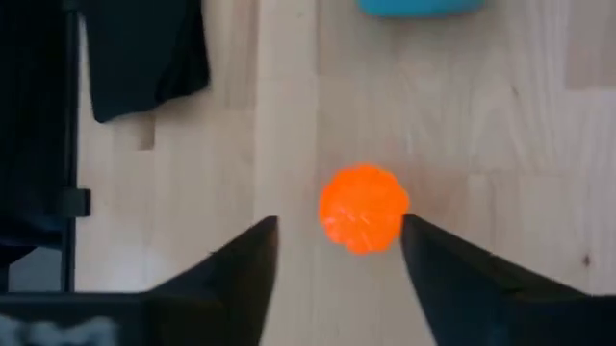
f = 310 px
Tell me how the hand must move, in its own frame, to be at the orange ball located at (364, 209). Right 1.9 centimetres, down 2.0 centimetres and forward 5.4 centimetres.
